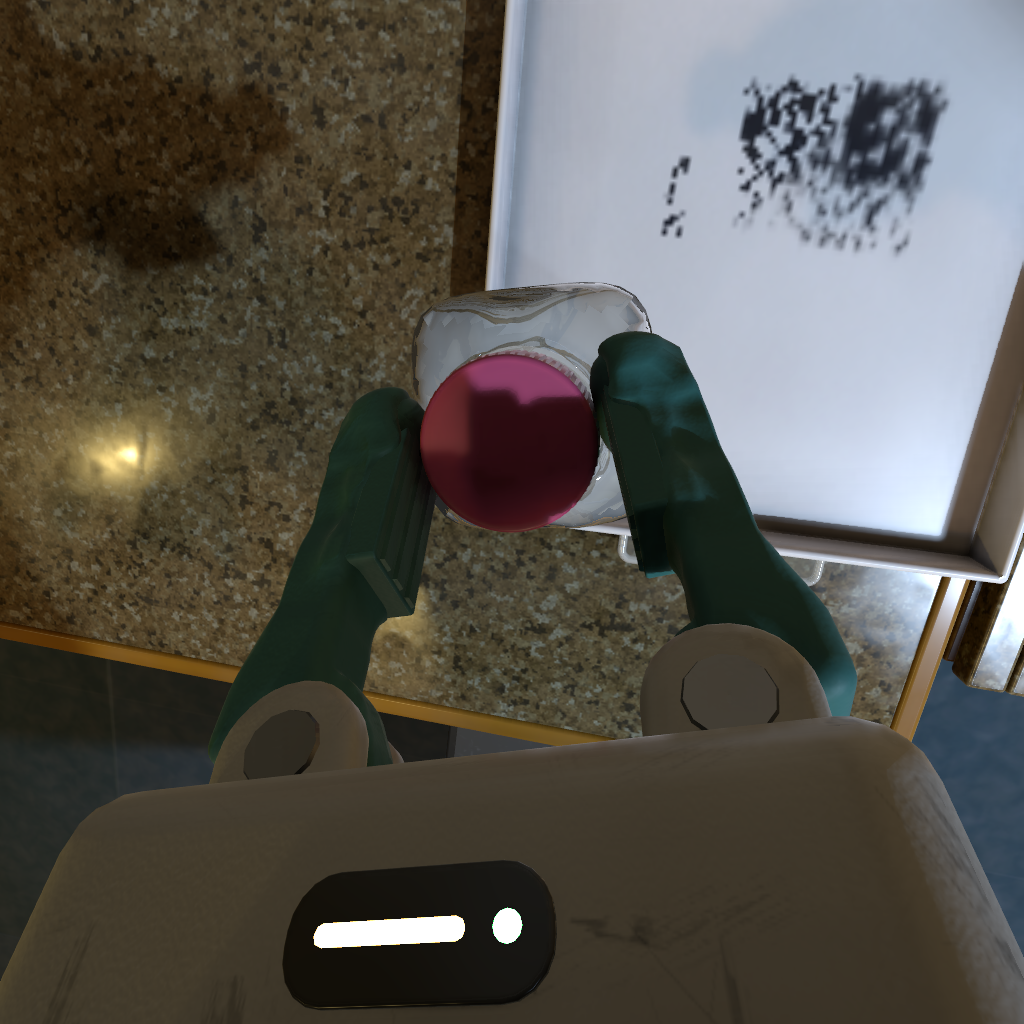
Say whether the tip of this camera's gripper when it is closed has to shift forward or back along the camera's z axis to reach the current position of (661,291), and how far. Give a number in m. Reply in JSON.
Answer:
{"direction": "forward", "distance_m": 0.184}

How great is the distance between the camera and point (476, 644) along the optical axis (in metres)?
0.378

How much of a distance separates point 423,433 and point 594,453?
0.029 meters

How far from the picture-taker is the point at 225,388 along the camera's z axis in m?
0.355

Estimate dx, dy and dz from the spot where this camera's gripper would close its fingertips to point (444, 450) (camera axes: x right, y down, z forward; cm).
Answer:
(-1.2, 0.8, -1.3)

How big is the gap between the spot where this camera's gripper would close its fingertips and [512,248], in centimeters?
21.8

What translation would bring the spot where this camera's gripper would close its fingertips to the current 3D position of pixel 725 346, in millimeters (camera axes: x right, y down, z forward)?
(103, -62, 187)

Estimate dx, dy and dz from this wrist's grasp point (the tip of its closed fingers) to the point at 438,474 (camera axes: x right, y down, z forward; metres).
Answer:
(-0.013, 0.012, -0.012)

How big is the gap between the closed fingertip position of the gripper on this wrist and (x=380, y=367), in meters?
0.237

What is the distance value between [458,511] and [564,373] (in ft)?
0.098

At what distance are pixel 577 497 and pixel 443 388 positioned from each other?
2.9 centimetres

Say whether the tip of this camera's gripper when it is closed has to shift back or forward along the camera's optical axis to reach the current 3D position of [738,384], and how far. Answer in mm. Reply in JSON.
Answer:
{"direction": "forward", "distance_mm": 191}

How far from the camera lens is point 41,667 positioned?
4.605 ft

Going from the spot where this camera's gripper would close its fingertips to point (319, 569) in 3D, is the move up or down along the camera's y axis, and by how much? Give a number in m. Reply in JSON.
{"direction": "down", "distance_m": 0.027}

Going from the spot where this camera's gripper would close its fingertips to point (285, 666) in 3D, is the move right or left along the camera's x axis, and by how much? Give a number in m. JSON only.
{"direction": "left", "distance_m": 0.030}

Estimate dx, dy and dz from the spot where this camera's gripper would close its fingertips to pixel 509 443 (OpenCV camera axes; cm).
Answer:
(-0.1, 0.7, -1.5)

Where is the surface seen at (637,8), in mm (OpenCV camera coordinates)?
(55, -219, 276)

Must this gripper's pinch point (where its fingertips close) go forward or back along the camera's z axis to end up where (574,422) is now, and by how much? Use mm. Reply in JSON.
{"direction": "back", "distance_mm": 17}

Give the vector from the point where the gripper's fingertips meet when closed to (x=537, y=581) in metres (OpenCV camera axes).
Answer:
(0.014, 0.058, 0.240)

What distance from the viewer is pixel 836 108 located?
27.6 cm
